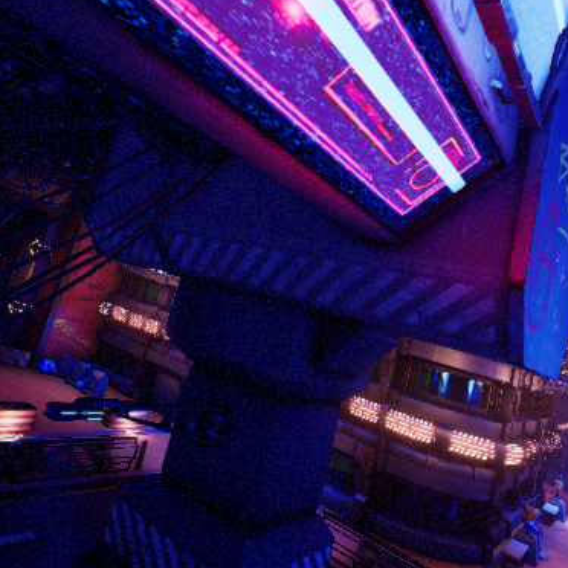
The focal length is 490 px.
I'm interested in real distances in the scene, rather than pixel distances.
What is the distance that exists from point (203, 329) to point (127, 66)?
20.2 ft

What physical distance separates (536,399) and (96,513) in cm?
2737

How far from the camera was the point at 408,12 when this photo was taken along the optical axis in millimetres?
3115

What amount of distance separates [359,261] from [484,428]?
17919 millimetres

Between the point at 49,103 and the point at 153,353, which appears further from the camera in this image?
the point at 153,353

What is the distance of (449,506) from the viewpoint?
868 inches

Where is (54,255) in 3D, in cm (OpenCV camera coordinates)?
(-1512, -191, 3103)

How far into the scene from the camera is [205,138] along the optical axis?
4.82 meters

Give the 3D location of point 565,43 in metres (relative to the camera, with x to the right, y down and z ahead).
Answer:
(2.72, -2.34, 4.65)

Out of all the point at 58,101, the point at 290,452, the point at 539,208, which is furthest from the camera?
the point at 58,101

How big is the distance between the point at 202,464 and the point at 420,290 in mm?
4782

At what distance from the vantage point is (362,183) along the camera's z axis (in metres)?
4.65

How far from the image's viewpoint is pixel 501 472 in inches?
895

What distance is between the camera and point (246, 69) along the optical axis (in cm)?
297

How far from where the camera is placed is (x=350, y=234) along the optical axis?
6.34 m

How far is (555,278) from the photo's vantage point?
6.85 metres

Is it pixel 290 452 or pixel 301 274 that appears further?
pixel 290 452

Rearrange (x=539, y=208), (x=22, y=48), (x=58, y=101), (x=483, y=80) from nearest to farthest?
(x=483, y=80)
(x=539, y=208)
(x=22, y=48)
(x=58, y=101)

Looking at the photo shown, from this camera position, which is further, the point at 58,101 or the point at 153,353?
the point at 153,353

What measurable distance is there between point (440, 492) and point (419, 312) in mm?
17574

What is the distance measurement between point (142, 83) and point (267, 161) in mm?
1295

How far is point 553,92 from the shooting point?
4.63m

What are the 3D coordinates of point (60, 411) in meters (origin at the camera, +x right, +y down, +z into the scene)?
(-2.59, 1.43, 5.75)
